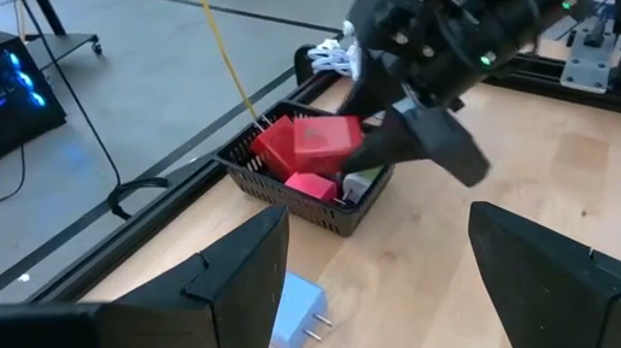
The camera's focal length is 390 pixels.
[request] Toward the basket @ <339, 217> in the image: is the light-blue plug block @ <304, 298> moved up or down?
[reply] up
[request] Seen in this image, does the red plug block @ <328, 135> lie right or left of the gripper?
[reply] left
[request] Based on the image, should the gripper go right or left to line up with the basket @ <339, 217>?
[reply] left
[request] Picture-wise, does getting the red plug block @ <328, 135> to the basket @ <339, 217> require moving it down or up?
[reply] down
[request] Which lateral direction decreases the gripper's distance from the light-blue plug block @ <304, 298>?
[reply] left
